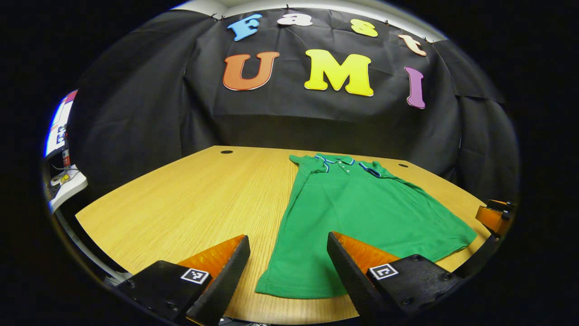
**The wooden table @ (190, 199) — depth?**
23.3 centimeters.

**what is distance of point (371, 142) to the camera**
65.8 centimeters.

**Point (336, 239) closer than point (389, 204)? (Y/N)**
Y.

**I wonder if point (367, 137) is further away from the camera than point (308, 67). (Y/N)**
Y.

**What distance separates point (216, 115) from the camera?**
66.8 centimeters.

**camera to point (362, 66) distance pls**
49.0 centimeters.

